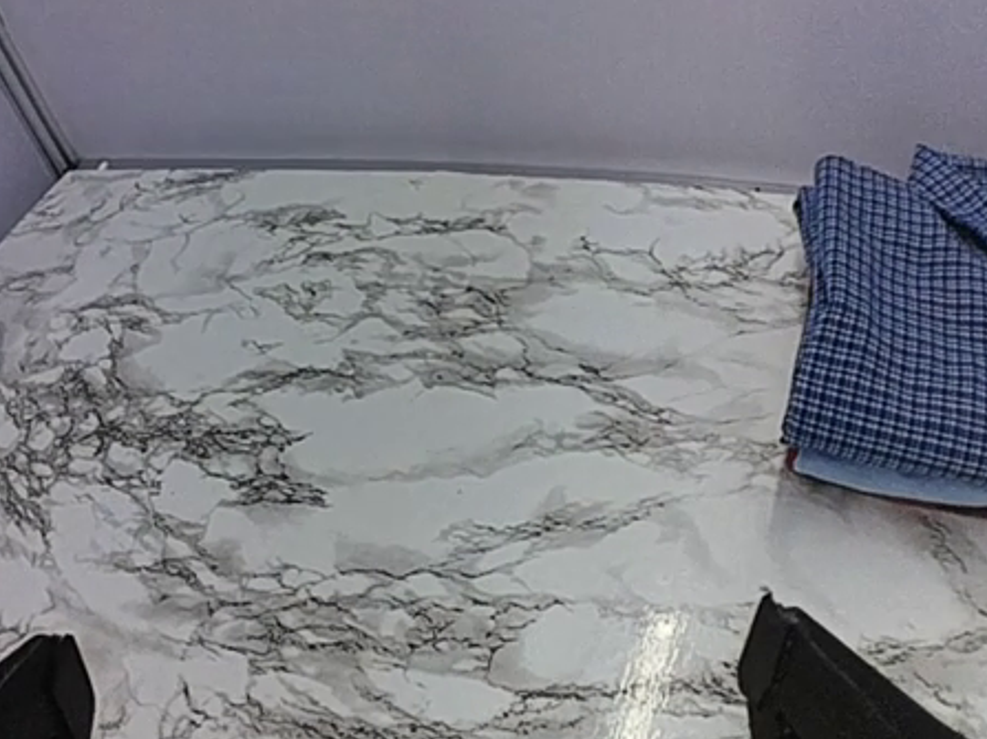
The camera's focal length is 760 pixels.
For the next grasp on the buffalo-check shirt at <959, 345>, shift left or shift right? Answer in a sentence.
Relative to the gripper, the buffalo-check shirt at <959, 345> is on the right.
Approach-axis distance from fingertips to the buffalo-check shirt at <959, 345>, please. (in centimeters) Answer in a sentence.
The forward distance from the fingertips along the gripper's pointing direction to the buffalo-check shirt at <959, 345> is 18.8 centimeters.
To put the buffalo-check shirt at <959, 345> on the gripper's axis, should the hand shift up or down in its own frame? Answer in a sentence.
In the gripper frame, the vertical direction toward the buffalo-check shirt at <959, 345> is down.
